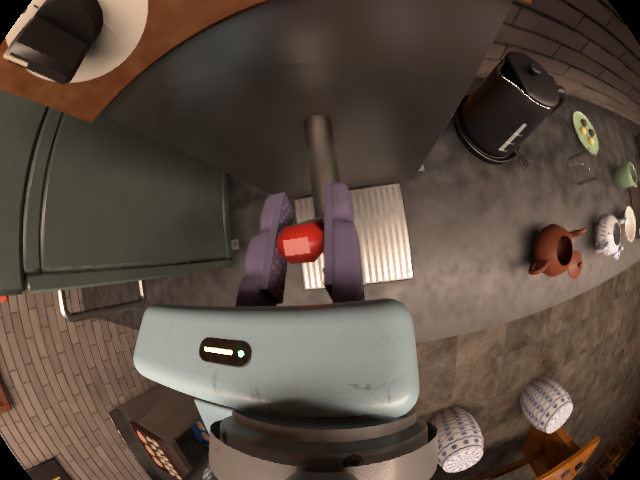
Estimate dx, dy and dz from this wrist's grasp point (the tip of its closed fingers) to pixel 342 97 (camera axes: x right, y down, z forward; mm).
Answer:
(14, -90, 38)

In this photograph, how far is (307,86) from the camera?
13.7cm

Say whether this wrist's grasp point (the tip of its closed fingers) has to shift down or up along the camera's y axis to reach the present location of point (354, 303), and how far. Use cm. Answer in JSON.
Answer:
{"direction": "down", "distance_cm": 4.0}

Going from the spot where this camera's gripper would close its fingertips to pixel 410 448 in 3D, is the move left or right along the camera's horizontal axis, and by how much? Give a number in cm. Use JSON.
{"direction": "right", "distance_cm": 1.7}

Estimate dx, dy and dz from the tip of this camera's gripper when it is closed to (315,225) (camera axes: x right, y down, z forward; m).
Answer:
(-0.005, 0.017, -0.020)

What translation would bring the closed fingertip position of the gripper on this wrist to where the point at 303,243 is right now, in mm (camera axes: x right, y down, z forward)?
(-10, 24, -29)

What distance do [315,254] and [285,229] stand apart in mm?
16

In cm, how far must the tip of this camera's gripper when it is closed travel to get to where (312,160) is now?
7.7

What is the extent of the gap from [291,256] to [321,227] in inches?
0.79

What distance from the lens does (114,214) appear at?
0.700 feet

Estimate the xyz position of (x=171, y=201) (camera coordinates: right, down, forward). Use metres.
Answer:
(-0.256, -0.066, 0.328)

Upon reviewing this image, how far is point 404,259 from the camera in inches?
16.03

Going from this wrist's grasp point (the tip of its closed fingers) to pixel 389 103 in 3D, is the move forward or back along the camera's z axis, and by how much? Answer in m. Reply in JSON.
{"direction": "forward", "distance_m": 0.048}

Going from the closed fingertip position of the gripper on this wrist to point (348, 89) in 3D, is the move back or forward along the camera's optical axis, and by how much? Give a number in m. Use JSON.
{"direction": "forward", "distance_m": 0.028}

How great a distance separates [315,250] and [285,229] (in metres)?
0.015

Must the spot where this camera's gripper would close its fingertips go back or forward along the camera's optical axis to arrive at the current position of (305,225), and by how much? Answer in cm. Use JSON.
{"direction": "back", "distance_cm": 2.5}

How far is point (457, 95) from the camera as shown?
14.3 cm

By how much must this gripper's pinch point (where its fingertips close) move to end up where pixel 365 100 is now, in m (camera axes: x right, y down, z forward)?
(0.034, -0.093, 0.043)

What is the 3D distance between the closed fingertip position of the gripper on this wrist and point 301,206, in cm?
34.2

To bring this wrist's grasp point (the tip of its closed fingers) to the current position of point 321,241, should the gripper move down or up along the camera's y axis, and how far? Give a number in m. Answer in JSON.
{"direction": "down", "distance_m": 0.024}
